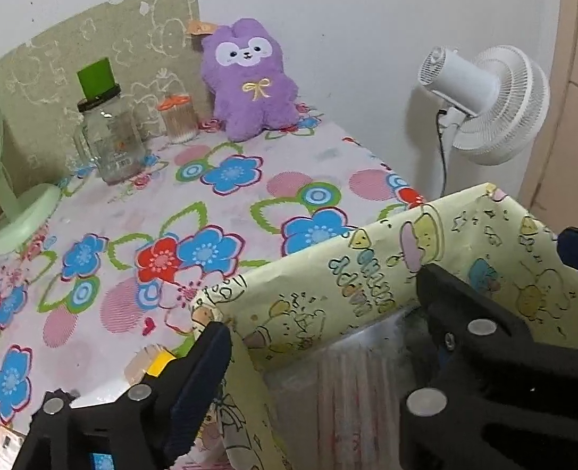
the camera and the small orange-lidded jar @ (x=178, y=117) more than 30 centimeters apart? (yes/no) yes
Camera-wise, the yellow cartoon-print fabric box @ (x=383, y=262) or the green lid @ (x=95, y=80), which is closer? yellow cartoon-print fabric box
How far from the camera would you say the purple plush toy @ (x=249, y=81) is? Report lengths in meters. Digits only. 0.452
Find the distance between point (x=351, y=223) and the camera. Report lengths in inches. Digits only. 12.4
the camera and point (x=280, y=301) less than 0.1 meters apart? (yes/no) no
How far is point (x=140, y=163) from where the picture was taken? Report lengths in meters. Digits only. 0.464
